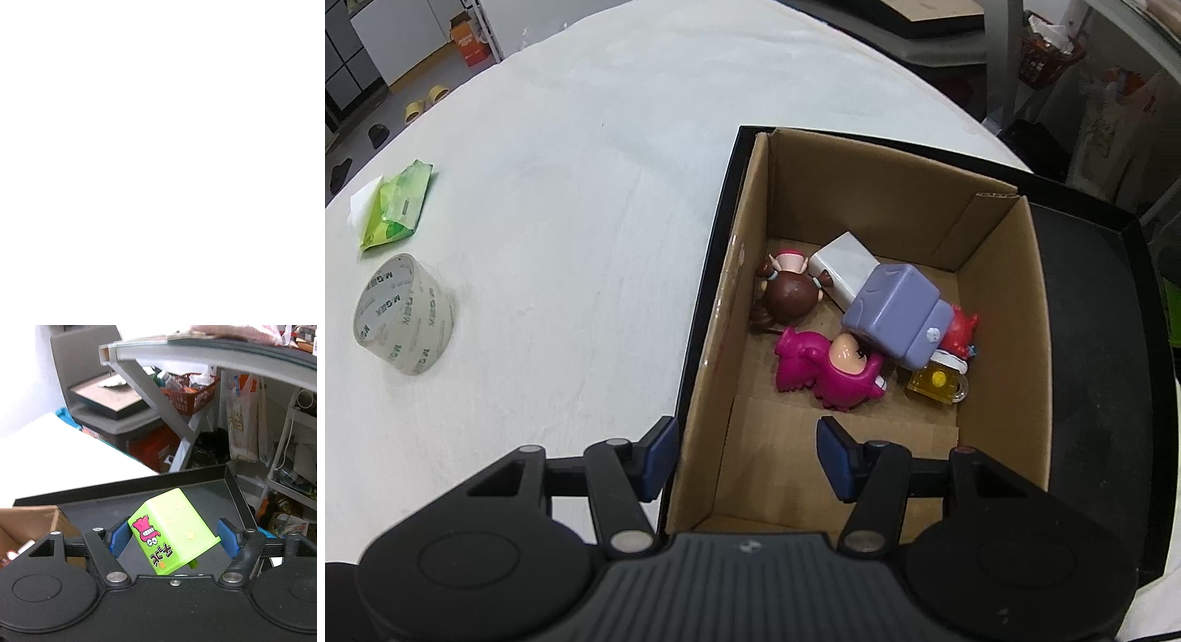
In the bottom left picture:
[INFO] the lime-green toy block at 172,532 real width: 0.039 meters.
[INFO] nearer to lens (the black tray at 196,483 / the orange basket at 190,396): The black tray.
[INFO] the lime-green toy block at 172,532 z distance from camera: 0.102 meters.
[INFO] spatial distance the orange basket at 190,396 to the lime-green toy block at 172,532: 0.460 meters.
